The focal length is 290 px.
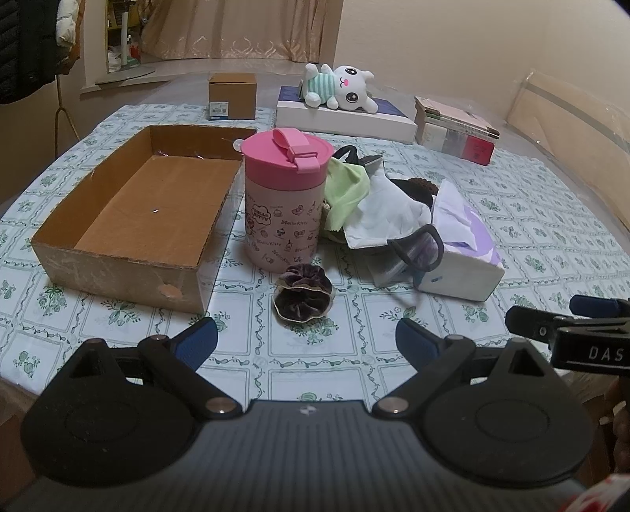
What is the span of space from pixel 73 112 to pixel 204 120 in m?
1.412

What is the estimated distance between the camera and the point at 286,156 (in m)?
0.260

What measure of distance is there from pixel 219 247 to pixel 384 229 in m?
0.189

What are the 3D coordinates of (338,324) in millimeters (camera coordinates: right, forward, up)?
(32, 288, -75)

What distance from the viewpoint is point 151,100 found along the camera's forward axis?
0.795 m

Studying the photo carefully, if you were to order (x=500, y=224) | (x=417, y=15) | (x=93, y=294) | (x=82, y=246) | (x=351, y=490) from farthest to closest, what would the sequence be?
1. (x=417, y=15)
2. (x=500, y=224)
3. (x=82, y=246)
4. (x=93, y=294)
5. (x=351, y=490)

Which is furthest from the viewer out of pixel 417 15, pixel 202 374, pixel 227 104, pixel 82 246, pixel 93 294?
pixel 417 15

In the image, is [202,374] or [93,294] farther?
[93,294]

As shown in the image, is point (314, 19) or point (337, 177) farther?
point (314, 19)

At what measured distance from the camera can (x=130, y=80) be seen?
1.215 meters

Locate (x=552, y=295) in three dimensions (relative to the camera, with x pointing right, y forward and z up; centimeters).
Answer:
(39.6, 34.6, -7.4)

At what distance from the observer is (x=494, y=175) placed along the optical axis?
25.50 inches

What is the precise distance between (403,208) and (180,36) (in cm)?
231.3

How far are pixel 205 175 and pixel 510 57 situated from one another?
1.936 meters

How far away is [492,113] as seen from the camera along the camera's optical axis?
1476 millimetres

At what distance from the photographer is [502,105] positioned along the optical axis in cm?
143.6

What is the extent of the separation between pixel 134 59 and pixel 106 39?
1.025 ft

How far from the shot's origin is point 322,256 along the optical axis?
359 millimetres

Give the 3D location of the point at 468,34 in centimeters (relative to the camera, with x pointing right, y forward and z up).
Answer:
(92.4, 114.5, 122.4)

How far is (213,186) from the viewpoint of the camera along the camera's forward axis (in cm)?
43.7

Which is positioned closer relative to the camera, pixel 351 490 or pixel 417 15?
pixel 351 490

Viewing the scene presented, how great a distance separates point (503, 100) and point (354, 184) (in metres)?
1.873

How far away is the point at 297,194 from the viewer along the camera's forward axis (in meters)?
0.271
